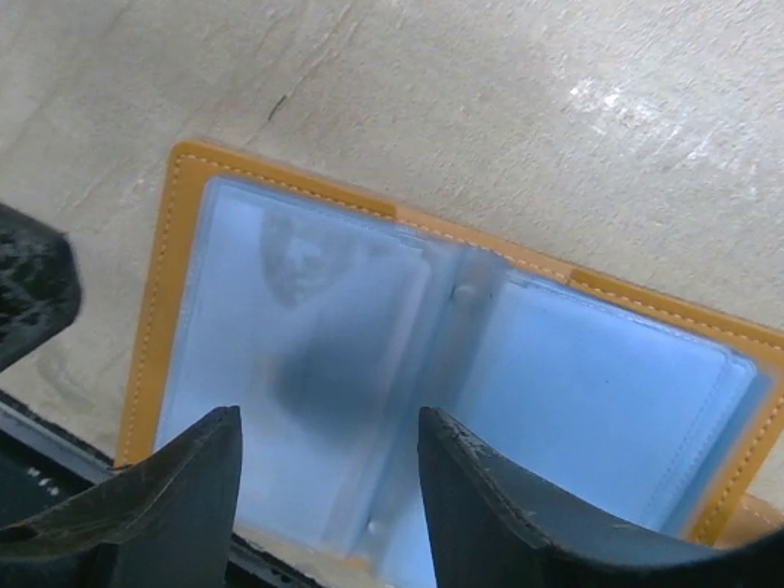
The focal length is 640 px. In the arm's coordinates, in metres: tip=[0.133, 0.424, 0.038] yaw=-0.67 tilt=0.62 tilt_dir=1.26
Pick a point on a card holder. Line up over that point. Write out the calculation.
Card holder: at (342, 313)
Where the gripper would land: (344, 400)
Gap right in the picture ≈ 0.000 m
Gap up in the picture ≈ 0.024 m
Picture right, in the arm's axes = (cos(yaw), sin(yaw)) = (cos(-0.67), sin(-0.67)) = (0.784, -0.621)
Picture up, in the arm's axes = (-sin(yaw), cos(yaw)) = (0.621, 0.784)
Move = gap right × picture right + gap up × picture up = 0.000 × (0.784, -0.621) + 0.024 × (0.621, 0.784) = (0.015, 0.019) m
Target = tip + move = (0.133, 0.424) + (0.015, 0.019) = (0.148, 0.443) m
Distance to move = √(0.015² + 0.019²) = 0.024 m
Lined up already (within 0.02 m)? 0.024 ≥ 0.02, so no
